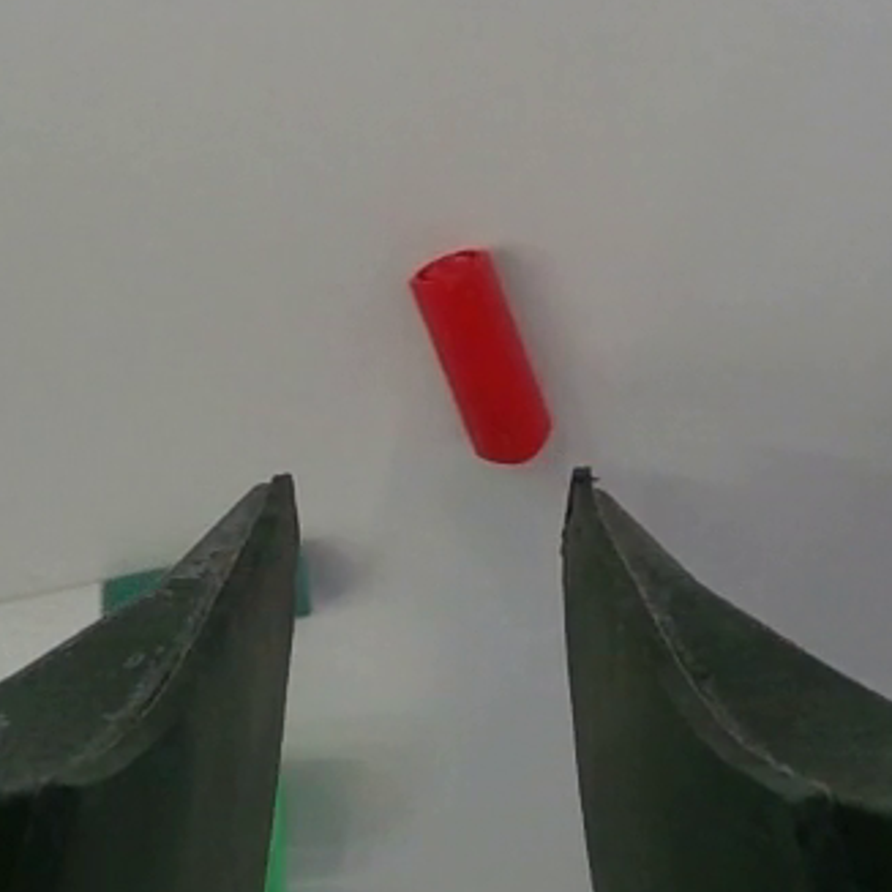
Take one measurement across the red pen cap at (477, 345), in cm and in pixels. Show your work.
True size ≈ 3.3 cm
Edges: (445, 255), (520, 463)
Size in pixels = √((520 − 445)² + (463 − 255)²) = 221 px
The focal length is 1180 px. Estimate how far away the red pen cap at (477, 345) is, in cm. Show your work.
Distance from the camera = focal length × true size ÷ size in pixels = 1180 × 3.3 ÷ 221 = 17.6 cm
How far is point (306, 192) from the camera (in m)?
0.166
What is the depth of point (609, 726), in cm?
10.3
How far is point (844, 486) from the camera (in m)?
0.196
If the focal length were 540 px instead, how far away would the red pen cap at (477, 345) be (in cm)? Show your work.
Distance from the camera = focal length × true size ÷ size in pixels = 540 × 3.3 ÷ 221 = 8.1 cm
